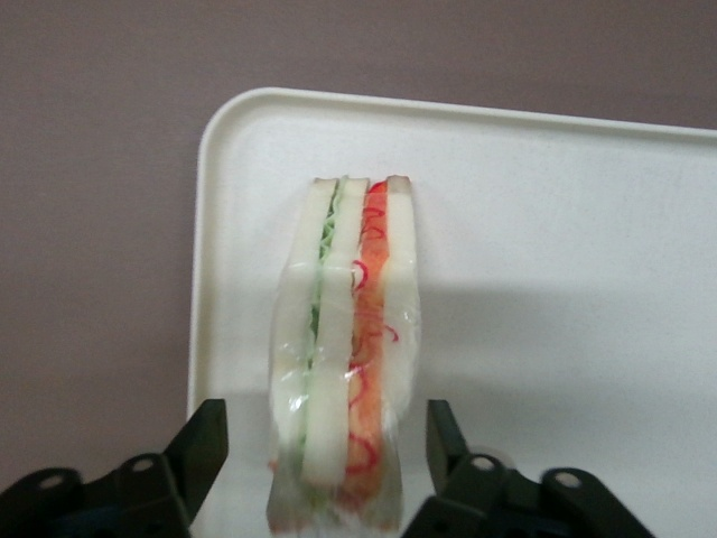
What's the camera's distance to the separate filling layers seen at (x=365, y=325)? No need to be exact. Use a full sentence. The distance from the camera to the separate filling layers seen at (x=365, y=325) is 16cm.
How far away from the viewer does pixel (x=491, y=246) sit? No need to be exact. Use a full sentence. In this image, the depth of pixel (x=491, y=246) is roughly 22cm.
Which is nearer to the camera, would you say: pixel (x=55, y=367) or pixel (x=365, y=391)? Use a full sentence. Between pixel (x=55, y=367) and pixel (x=365, y=391), the one closer to the camera is pixel (x=365, y=391).
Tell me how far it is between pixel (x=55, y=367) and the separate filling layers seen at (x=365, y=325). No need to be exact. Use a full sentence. The distance from pixel (x=55, y=367) to the separate filling layers seen at (x=365, y=325) is 18cm.
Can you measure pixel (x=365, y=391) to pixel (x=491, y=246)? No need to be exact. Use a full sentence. The Euclidean distance from pixel (x=365, y=391) to pixel (x=491, y=246) measures 11cm.
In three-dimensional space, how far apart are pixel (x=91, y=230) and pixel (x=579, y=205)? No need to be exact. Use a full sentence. The direct distance between pixel (x=91, y=230) and pixel (x=579, y=205) works out to 25cm.
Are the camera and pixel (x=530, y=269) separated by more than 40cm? nope
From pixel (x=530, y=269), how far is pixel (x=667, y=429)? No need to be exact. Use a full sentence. Going straight from pixel (x=530, y=269) to pixel (x=667, y=429) covers 11cm.
